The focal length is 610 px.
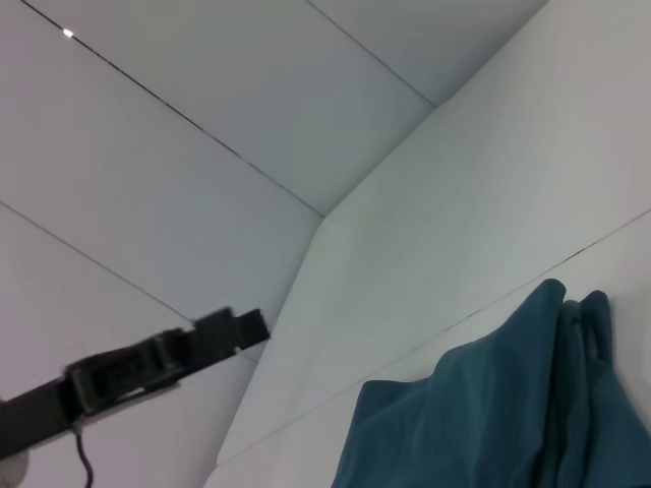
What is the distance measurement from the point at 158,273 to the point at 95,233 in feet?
0.42

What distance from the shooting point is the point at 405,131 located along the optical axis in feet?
3.73

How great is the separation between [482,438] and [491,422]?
0.01 meters

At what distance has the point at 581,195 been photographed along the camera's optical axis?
1.671 ft

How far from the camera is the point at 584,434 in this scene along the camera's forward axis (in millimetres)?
328

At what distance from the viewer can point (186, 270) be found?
3.752 ft

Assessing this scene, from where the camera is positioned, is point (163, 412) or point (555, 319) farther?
point (163, 412)

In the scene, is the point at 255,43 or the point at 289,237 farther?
the point at 289,237

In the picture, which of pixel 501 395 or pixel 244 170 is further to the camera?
pixel 244 170

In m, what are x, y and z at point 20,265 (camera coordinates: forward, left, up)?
(1.007, 0.503, -0.030)

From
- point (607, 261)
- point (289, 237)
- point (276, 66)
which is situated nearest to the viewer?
point (607, 261)

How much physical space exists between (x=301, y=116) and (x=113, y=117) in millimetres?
364

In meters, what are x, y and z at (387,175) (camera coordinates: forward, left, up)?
(1.110, -0.100, 0.130)

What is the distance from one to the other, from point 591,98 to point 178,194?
0.81 meters

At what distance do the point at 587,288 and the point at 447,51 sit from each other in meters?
0.68

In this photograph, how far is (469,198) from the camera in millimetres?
716

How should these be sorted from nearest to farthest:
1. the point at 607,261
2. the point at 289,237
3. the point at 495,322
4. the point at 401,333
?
the point at 607,261 → the point at 495,322 → the point at 401,333 → the point at 289,237

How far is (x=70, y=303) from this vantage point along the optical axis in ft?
3.34

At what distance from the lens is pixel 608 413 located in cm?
33.8

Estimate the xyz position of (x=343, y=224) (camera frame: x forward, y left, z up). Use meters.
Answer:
(1.170, -0.022, 0.044)

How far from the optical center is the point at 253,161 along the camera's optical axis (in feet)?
4.21

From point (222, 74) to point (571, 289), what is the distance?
34.73 inches

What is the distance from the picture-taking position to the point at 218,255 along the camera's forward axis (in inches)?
46.77
